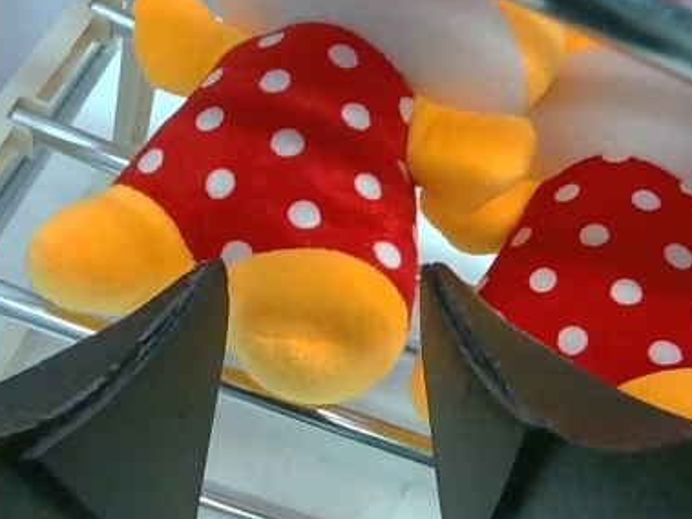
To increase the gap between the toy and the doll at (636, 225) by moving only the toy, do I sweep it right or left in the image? Left
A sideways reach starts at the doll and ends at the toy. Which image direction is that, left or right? Left
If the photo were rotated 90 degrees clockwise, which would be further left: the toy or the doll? The doll
